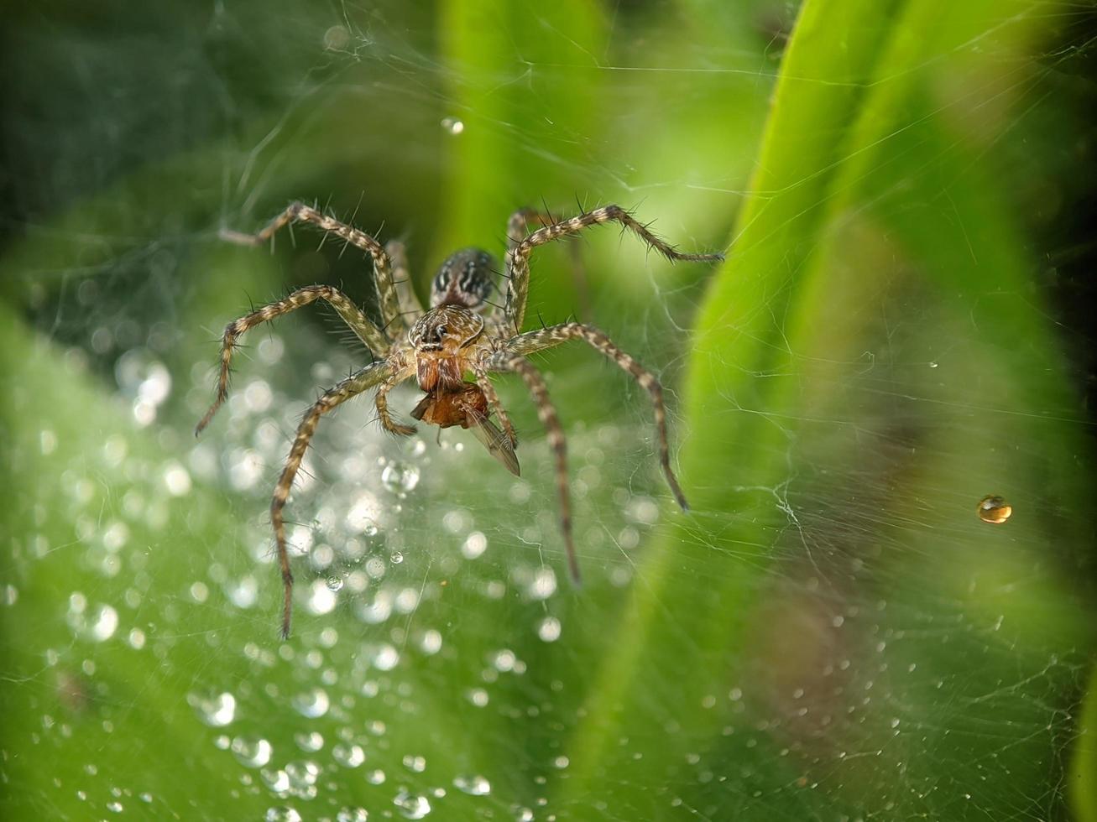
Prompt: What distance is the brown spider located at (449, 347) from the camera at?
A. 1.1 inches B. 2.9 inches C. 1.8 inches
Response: C. 1.8 inches

